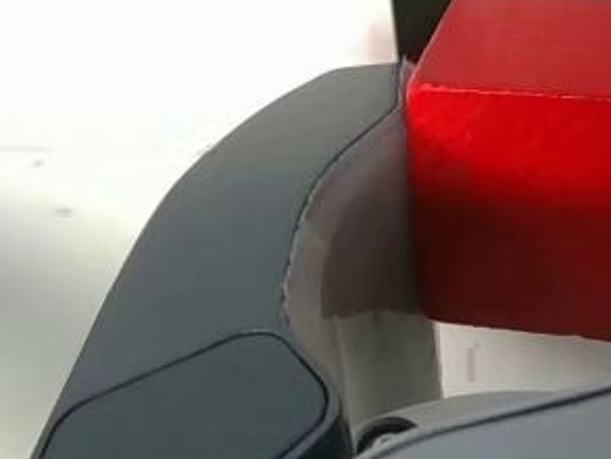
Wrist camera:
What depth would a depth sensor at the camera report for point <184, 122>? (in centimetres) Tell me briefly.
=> Point <184, 122> lies at roughly 20.8 centimetres from the camera.
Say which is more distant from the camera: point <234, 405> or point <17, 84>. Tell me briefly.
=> When point <234, 405> and point <17, 84> are compared by camera distance, the farther is point <17, 84>.
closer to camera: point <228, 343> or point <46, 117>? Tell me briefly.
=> Of point <228, 343> and point <46, 117>, the one in front from the camera's view is point <228, 343>.
